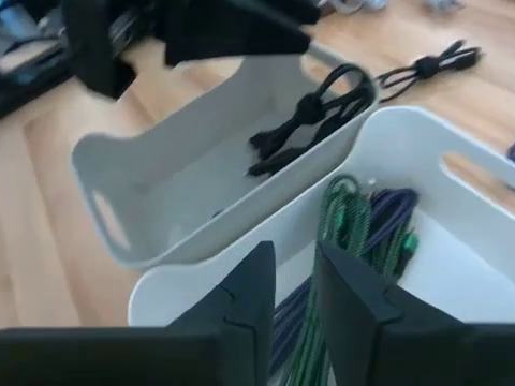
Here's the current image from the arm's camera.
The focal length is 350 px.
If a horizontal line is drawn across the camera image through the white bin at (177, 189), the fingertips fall below it.
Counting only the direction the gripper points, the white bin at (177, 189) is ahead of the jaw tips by 19.9 centimeters.
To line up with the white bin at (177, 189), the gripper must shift left.
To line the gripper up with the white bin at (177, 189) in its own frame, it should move 8.9 centimeters left and 5.0 centimeters down.
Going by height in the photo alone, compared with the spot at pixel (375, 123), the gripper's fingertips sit lower.
